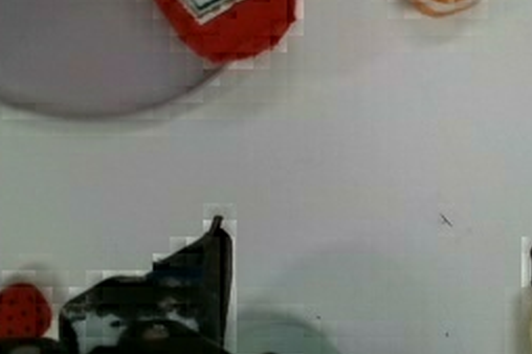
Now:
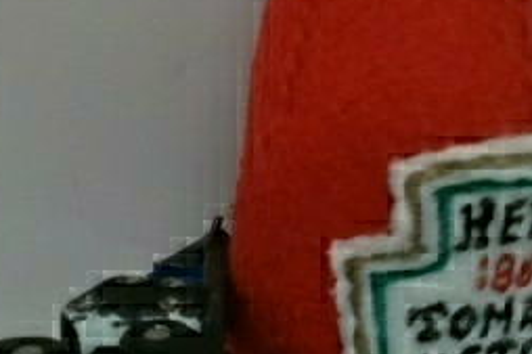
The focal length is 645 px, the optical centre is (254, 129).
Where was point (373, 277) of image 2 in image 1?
out of view
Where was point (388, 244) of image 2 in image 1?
out of view
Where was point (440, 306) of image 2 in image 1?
out of view
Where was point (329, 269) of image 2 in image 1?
out of view
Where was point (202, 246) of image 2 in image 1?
on the gripper
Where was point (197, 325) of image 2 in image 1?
on the gripper
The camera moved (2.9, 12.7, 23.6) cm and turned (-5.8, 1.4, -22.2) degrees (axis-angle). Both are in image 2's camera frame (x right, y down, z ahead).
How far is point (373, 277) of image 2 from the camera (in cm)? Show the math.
Same point in image 1: out of view, so can't triangulate
Estimated depth ≈ 12.5 cm
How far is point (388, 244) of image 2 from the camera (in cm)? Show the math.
Same point in image 1: out of view, so can't triangulate
Estimated depth ≈ 12.5 cm
